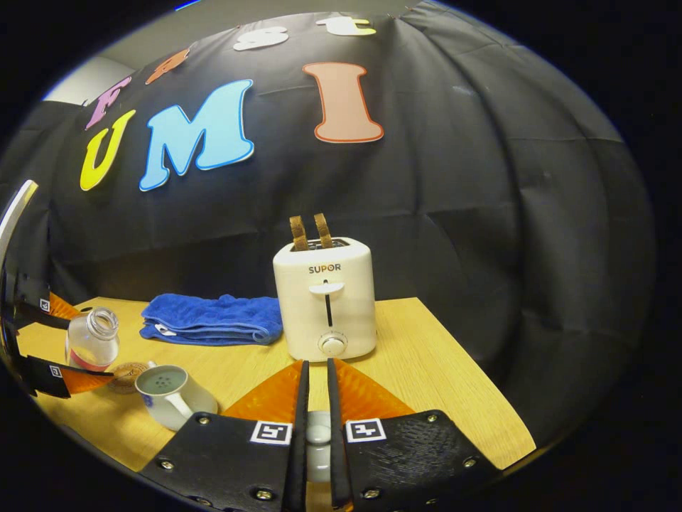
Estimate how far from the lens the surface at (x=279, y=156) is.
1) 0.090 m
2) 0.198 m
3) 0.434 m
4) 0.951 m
3) 0.434 m
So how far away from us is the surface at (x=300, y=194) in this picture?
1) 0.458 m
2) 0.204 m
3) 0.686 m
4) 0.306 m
1) 0.458 m
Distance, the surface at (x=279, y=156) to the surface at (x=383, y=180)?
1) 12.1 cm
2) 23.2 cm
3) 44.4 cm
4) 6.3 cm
2) 23.2 cm
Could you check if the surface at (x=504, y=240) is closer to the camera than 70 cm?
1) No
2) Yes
2) Yes
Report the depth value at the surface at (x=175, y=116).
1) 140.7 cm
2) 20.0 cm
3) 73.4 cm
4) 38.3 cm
4) 38.3 cm
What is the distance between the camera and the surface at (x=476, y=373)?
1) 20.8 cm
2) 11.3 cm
1) 20.8 cm
